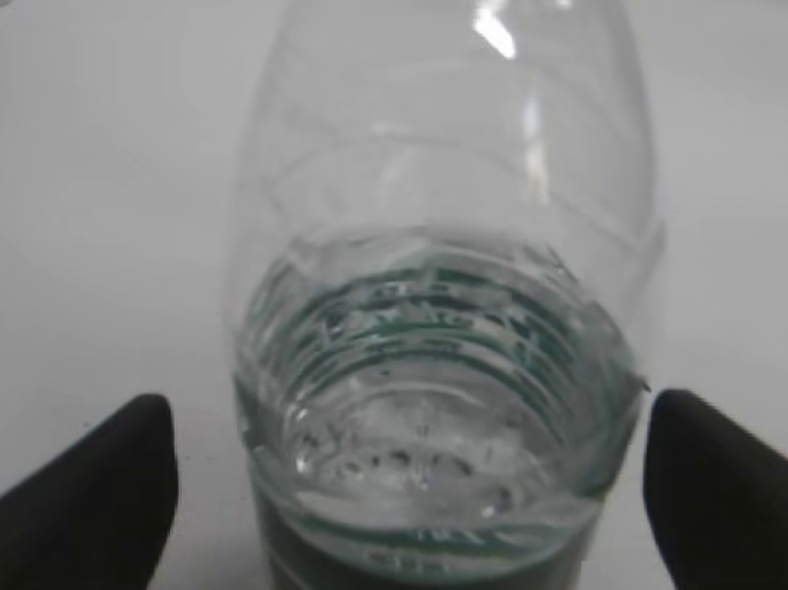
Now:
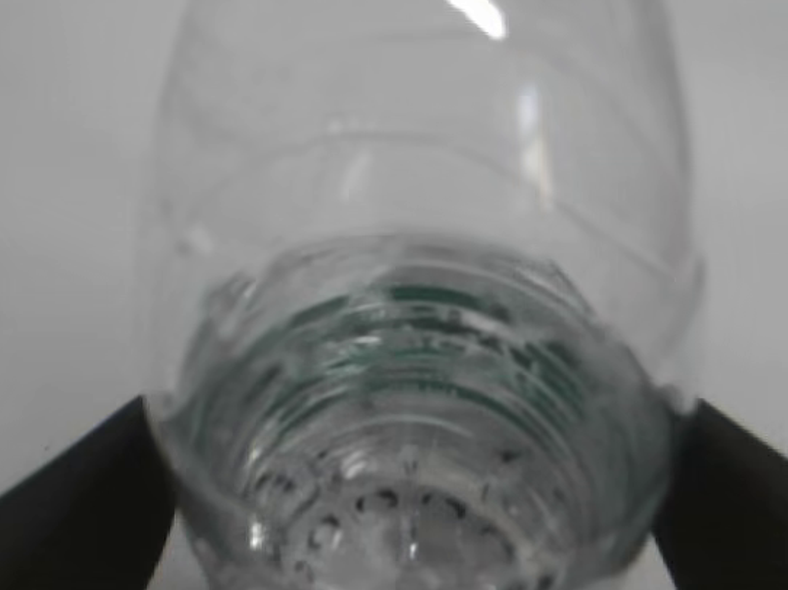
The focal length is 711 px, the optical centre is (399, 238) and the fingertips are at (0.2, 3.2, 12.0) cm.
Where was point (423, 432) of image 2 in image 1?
[434, 399]
